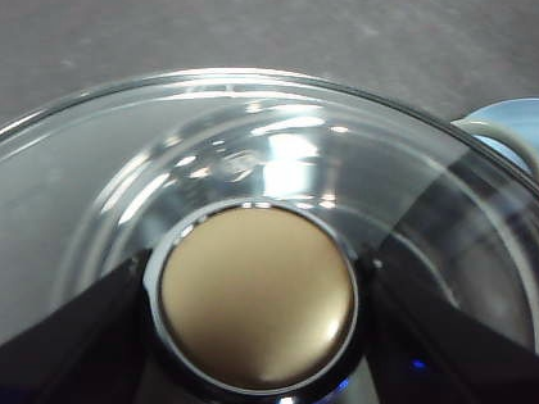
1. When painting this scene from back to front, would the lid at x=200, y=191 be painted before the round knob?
yes
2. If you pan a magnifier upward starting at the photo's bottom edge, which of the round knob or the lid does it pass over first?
the round knob
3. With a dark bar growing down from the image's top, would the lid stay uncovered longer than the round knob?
no
